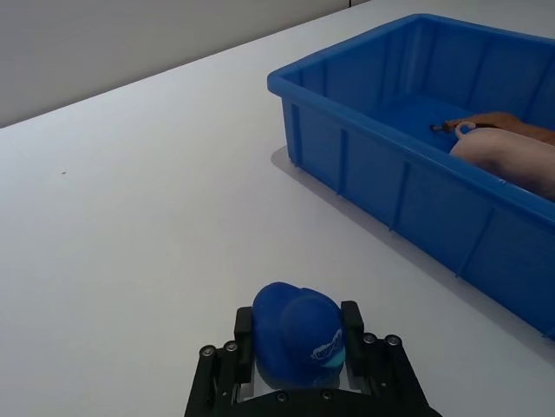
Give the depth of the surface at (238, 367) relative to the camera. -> Roughly 14.6 cm.
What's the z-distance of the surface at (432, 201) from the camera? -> The depth is 17.6 cm.
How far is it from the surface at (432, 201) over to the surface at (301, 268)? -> I get 8.3 cm.
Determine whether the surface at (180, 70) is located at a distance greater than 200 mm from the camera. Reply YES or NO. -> YES
